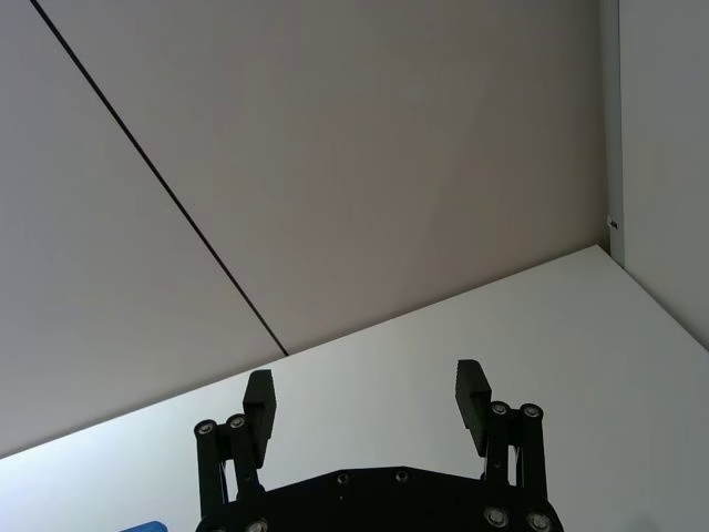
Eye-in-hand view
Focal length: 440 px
[request] Pick the farther one: the spot at pixel <38, 495> or the spot at pixel <462, 49>.
[reply] the spot at pixel <38, 495>
[request] Pick the farther one: the grey panelled wall near <334, 145> or the spot at pixel <685, 471>.
[reply] the grey panelled wall near <334, 145>
[request] Pick the farther one: the spot at pixel <676, 218> or the spot at pixel <406, 391>.
[reply] the spot at pixel <406, 391>
[request] Guess how far the spot at pixel <428, 396> is from the lens. [cm]
[reply] 46.7 cm
[request] If I'm looking through this camera, how far away is the spot at pixel <55, 324>? [cm]
[reply] 53.7 cm
[request] I'd like to know the distance between the grey panelled wall near <334, 145> and the spot at pixel <676, 218>. [cm]
[reply] 31.5 cm
